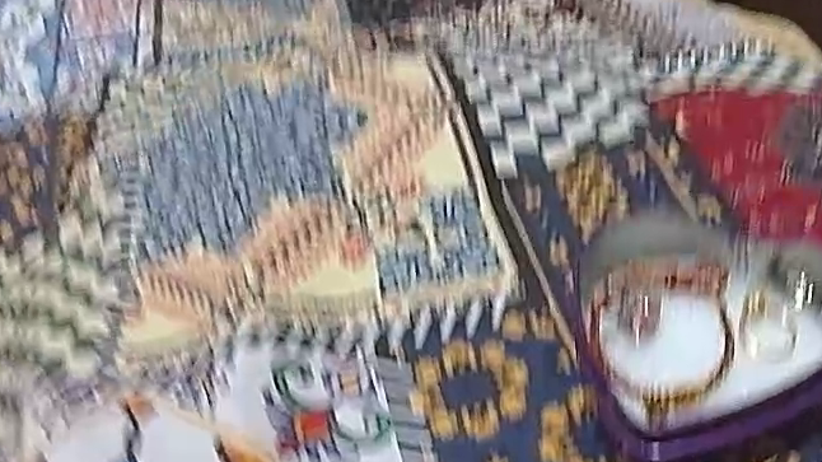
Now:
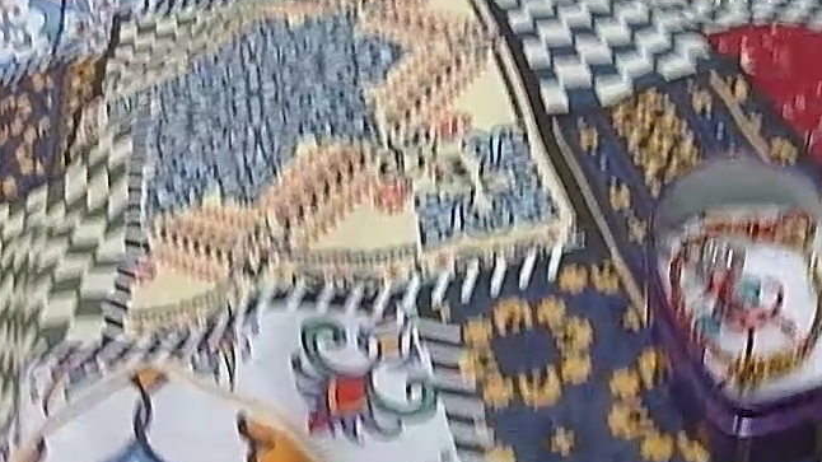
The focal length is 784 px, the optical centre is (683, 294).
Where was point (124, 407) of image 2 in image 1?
[116, 431]
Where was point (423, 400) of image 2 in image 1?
[377, 430]
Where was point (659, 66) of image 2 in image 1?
[600, 132]
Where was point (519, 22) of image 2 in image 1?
[475, 91]
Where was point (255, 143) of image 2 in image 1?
[233, 199]
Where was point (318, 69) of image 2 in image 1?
[291, 132]
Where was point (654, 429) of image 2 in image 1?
[579, 456]
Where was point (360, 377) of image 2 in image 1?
[323, 410]
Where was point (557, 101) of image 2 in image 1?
[506, 164]
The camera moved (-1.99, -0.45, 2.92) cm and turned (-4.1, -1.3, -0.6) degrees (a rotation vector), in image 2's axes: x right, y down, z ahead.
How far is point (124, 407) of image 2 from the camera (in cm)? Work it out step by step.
Match in image 1: (116, 431)
Lens distortion: too large to triangulate
Depth by eye ≈ 18.6 cm
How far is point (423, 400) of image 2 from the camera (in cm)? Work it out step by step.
Match in image 1: (377, 430)
Lens distortion: too large to triangulate
Depth by eye ≈ 22.3 cm
